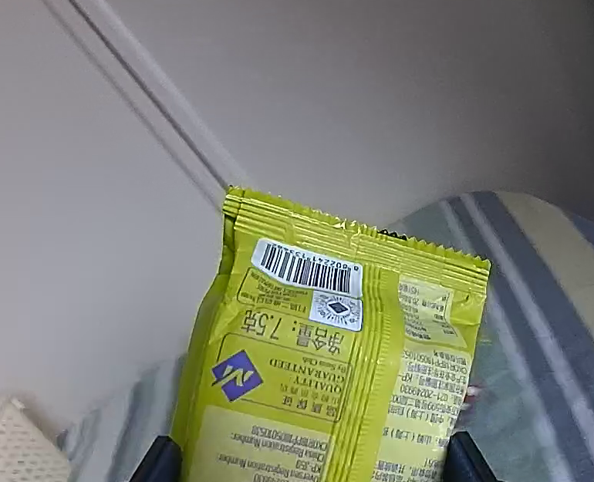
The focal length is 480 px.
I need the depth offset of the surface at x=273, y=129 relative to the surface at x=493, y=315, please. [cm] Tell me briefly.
10.4 cm more distance.
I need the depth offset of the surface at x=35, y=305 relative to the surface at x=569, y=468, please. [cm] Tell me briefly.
25.6 cm more distance.
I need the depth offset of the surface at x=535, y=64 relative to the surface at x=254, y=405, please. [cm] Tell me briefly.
23.0 cm more distance.
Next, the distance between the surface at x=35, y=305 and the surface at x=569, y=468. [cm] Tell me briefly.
My estimate is 44.9 cm.
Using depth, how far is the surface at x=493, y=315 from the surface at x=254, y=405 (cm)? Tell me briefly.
roughly 19.5 cm
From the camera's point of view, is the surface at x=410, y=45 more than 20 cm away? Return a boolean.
true
